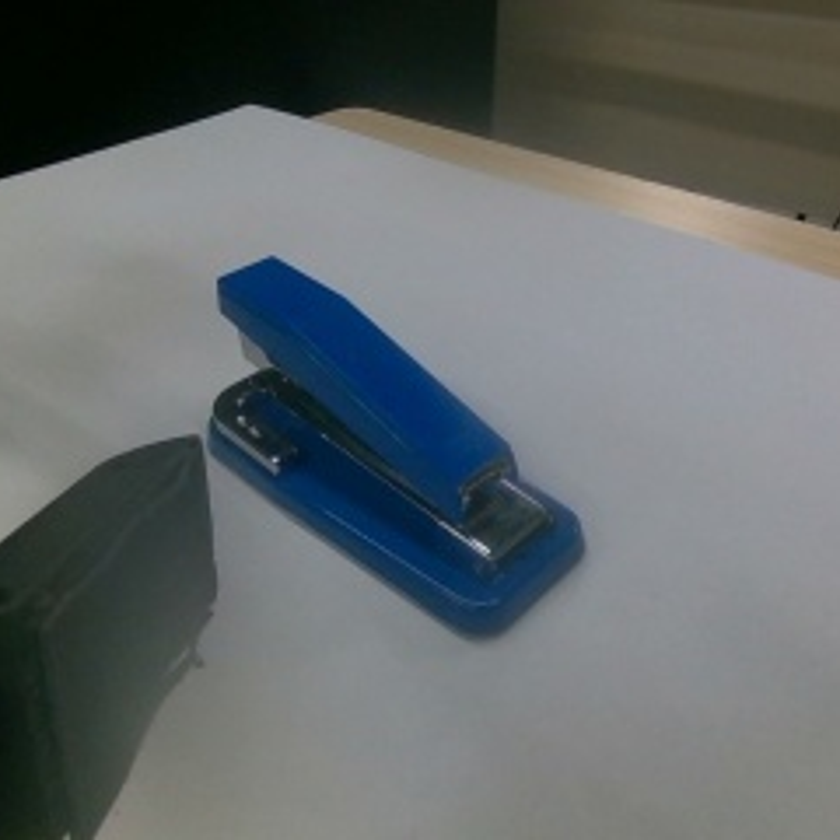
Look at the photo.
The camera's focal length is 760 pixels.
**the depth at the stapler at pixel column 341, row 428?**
The camera is 23.4 centimeters from the stapler at pixel column 341, row 428.

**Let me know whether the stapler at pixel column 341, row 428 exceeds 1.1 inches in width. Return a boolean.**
true

